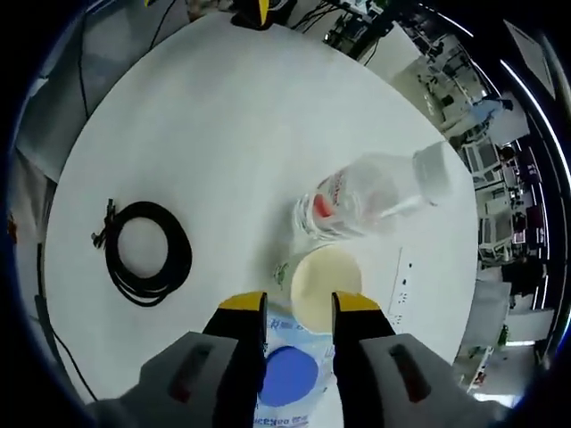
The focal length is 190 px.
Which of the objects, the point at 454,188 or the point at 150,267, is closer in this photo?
the point at 454,188

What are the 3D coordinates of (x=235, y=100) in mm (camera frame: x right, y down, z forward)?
(-85, -152, 224)

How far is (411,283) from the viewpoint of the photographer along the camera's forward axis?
0.917 feet

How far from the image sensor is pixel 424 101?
2441 mm

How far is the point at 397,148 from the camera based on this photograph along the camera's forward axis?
33.7cm

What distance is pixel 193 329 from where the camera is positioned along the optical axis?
15.1cm

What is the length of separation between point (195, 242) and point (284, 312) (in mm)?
125

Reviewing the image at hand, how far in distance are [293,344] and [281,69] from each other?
0.419 m

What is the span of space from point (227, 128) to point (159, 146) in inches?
3.61

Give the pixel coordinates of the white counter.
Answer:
[204,134]

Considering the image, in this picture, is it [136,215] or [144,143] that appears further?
[144,143]

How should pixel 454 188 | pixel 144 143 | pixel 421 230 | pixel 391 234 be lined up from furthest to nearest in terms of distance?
1. pixel 421 230
2. pixel 391 234
3. pixel 144 143
4. pixel 454 188

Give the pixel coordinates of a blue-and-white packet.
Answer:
(291,374)

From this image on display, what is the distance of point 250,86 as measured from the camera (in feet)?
0.783

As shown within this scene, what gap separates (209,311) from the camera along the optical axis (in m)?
0.164

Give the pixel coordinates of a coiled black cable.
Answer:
(148, 253)

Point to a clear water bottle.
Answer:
(375, 193)

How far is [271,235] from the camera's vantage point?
0.208m

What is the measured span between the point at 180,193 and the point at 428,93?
4.704 meters

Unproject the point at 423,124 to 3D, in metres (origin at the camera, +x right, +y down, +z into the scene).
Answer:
(0.390, -0.256, 0.437)

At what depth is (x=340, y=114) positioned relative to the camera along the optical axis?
0.959 ft
